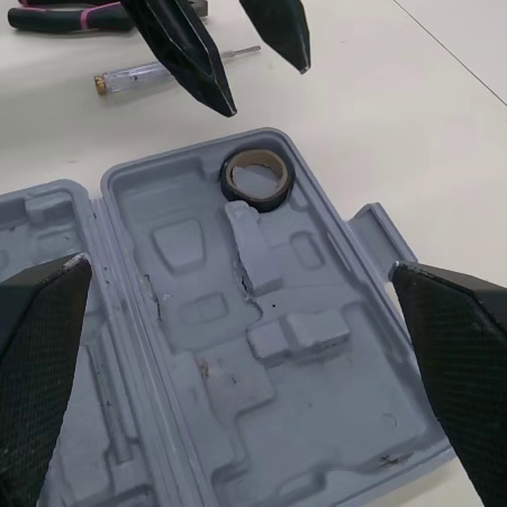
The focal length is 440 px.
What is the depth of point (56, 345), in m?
0.08
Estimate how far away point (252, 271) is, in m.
0.23
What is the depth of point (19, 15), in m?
0.34
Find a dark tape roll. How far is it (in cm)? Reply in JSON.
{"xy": [269, 159], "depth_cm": 27.2}
